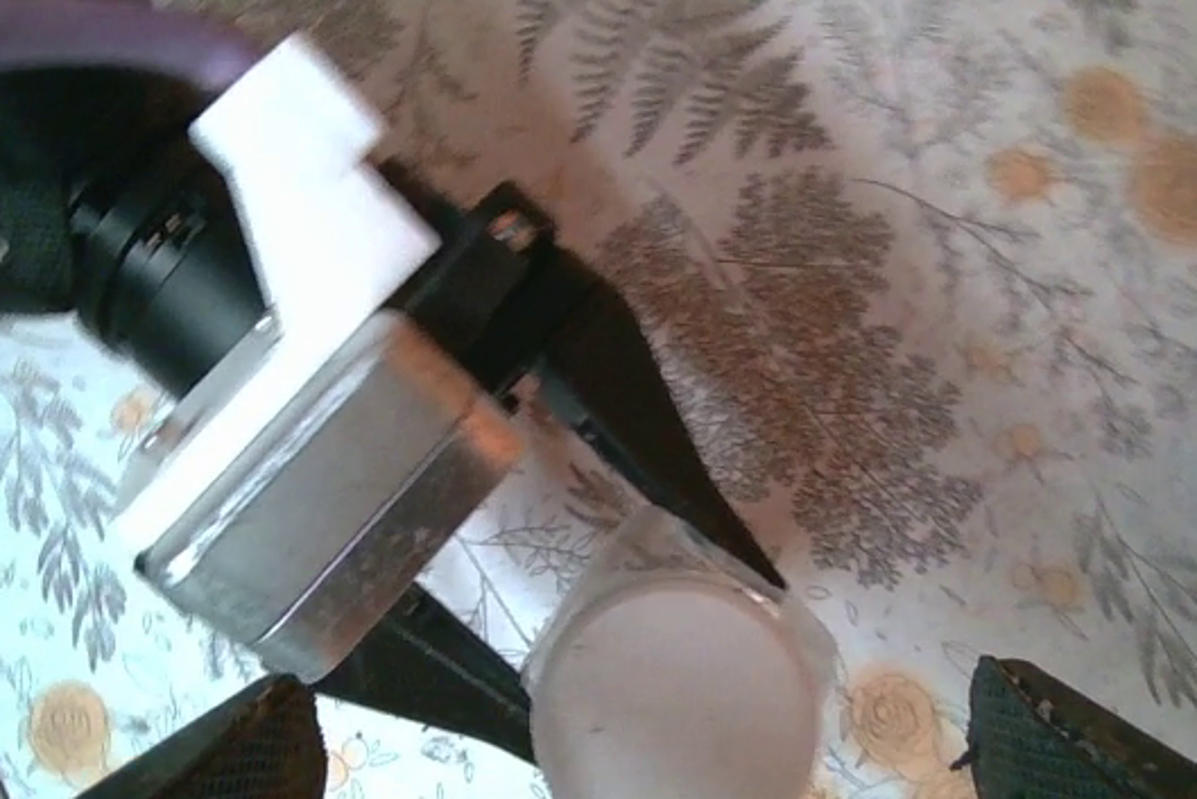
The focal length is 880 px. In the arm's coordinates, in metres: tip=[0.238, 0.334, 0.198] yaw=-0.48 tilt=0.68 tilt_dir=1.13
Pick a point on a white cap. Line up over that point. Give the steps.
White cap: pixel (677, 691)
Going straight down, the gripper lands at: (651, 690)
Offset right in the image ≈ 0.004 m
Offset up in the image ≈ 0.000 m
Image right, in the arm's axes = (cos(yaw), sin(yaw)) = (cos(-0.48), sin(-0.48)) = (0.887, -0.462)
Image up, in the arm's axes = (-sin(yaw), cos(yaw)) = (0.462, 0.887)
Move = offset right * image right + offset up * image up = 0.004 * (0.887, -0.462) + 0.000 * (0.462, 0.887) = (0.004, -0.002) m
Target = tip + move = (0.238, 0.334) + (0.004, -0.002) = (0.242, 0.332) m
Length of the move = sqrt(0.004^2 + (-0.002)^2) = 0.004 m
Lined up to begin with (within 0.02 m)? 0.004 < 0.02, so yes
